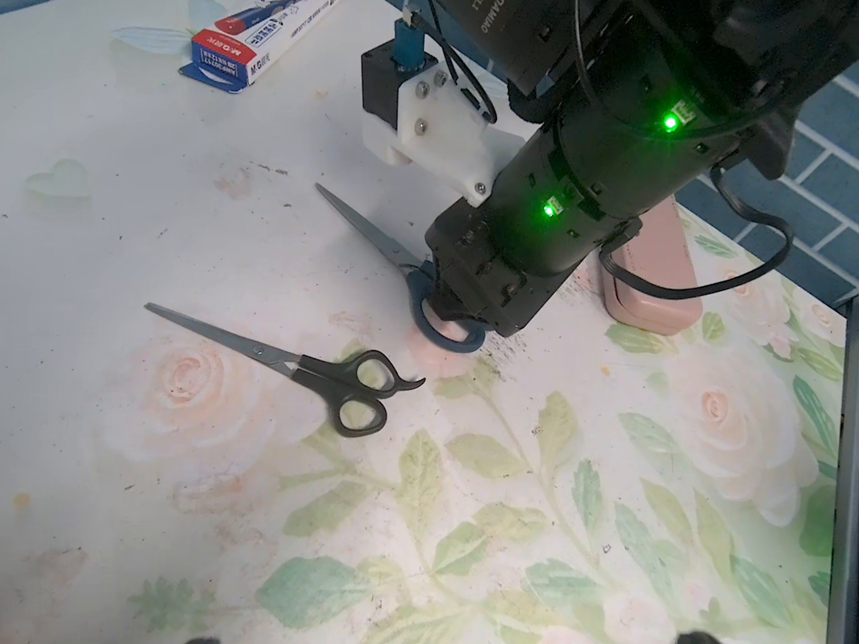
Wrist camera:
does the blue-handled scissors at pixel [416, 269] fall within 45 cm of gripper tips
yes
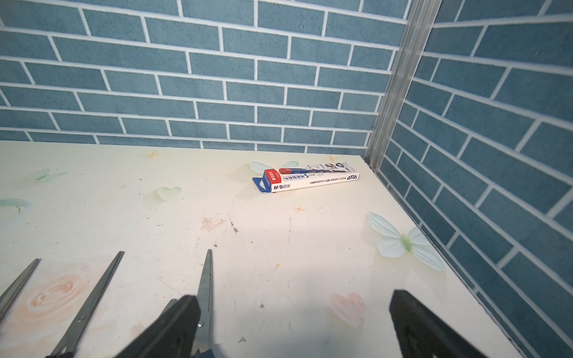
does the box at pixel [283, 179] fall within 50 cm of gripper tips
yes
